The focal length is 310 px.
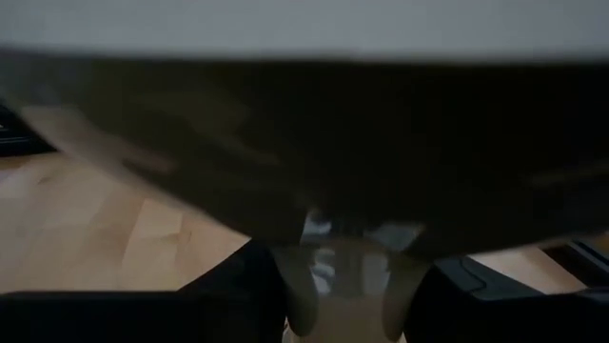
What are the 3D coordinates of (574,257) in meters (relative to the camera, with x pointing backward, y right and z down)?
(-0.236, 0.205, 0.065)

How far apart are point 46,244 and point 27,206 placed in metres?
0.087

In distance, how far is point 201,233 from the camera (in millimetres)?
283

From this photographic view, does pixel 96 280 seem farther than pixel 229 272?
Yes

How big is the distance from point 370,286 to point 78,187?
39.9 cm

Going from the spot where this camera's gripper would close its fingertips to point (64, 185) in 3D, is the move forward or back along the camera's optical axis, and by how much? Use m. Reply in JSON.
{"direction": "forward", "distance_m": 0.251}

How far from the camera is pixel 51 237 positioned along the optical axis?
0.916 feet

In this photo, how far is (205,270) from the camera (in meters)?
0.245

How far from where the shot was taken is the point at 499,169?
0.165 feet

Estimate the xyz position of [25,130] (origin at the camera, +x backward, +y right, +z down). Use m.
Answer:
(-0.423, -0.388, -0.059)

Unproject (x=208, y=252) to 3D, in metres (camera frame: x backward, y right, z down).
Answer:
(-0.262, -0.083, 0.068)

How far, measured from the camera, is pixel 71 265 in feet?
0.819

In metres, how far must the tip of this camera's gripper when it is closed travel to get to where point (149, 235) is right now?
0.234

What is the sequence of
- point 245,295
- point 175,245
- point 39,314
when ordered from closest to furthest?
point 39,314 → point 245,295 → point 175,245

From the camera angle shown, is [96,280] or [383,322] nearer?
[383,322]

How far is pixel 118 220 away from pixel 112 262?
2.41 inches

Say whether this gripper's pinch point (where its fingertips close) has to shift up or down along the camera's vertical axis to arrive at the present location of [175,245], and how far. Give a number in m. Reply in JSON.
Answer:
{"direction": "down", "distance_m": 0.045}

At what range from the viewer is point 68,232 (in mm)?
287

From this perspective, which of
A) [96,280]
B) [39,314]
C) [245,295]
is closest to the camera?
[39,314]

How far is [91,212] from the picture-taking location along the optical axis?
0.313 m

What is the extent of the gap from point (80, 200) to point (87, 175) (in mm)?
62

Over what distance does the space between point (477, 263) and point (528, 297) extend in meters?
0.025

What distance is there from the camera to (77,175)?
38.1 centimetres

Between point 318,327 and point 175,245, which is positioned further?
point 175,245

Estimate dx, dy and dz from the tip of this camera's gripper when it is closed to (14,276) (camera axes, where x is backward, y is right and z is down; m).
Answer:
(-0.131, -0.238, 0.062)

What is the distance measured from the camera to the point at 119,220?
0.302 metres
